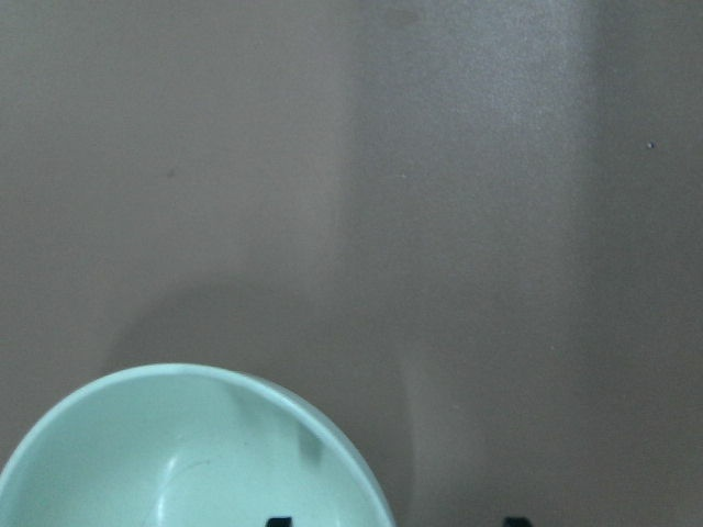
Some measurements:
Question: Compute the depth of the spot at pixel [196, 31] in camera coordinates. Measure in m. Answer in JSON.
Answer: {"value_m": 0.211}

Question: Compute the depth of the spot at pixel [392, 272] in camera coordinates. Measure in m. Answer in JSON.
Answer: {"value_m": 0.188}

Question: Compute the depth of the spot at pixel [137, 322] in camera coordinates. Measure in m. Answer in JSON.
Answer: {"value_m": 0.209}

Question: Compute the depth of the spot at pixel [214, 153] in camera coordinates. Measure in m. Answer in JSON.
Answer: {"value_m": 0.206}

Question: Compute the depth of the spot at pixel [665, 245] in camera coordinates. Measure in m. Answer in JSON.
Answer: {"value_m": 0.170}

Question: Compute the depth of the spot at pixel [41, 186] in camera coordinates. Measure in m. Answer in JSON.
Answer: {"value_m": 0.223}

